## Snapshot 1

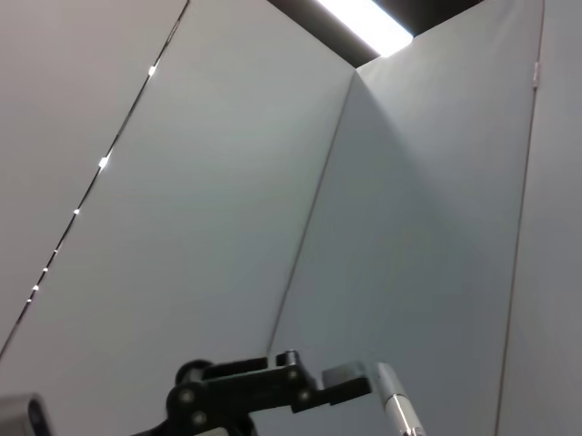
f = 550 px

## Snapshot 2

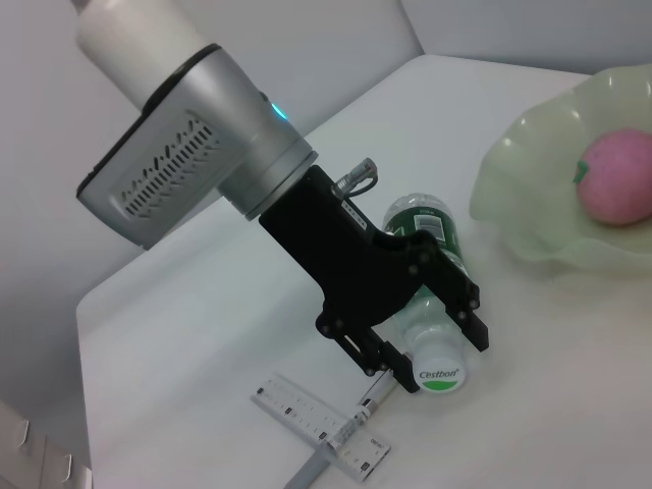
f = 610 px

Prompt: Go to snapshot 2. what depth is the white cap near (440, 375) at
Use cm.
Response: 37.6 centimetres

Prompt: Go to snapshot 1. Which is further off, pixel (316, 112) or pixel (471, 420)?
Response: pixel (316, 112)

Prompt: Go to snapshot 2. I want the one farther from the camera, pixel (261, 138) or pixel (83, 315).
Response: pixel (83, 315)

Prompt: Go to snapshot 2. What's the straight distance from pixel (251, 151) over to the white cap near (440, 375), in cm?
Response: 17.9 centimetres

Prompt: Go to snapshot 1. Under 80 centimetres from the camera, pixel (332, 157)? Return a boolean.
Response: false

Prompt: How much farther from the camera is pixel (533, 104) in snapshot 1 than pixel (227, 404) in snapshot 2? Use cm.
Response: 20.2 centimetres

